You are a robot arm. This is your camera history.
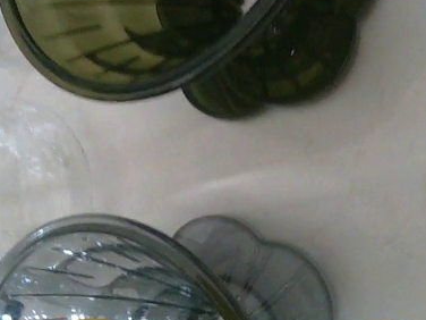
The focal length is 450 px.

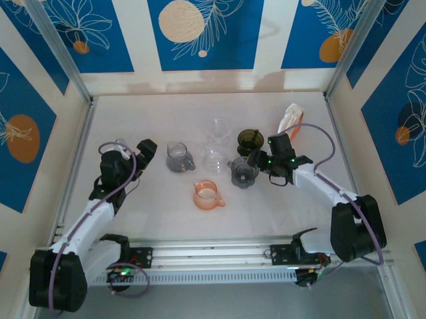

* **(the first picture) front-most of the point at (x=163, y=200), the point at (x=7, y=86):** the point at (x=163, y=200)
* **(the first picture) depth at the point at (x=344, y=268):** 16.3 centimetres
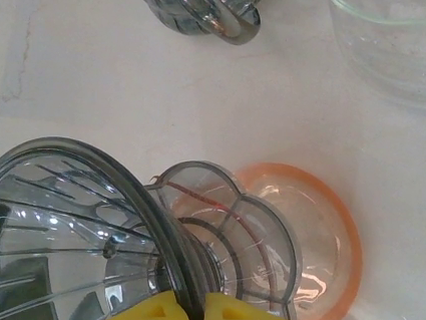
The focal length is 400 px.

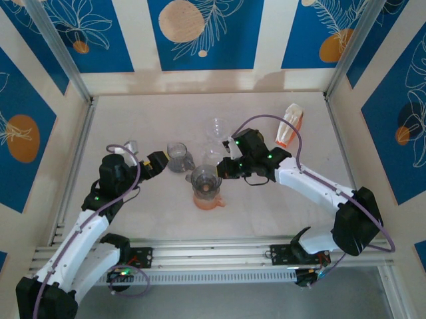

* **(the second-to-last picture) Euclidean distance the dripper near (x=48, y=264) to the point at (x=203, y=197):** 6.5 centimetres
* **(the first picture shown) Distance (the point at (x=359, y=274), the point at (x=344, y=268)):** 0.6 centimetres
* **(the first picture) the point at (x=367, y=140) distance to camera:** 16.1 centimetres
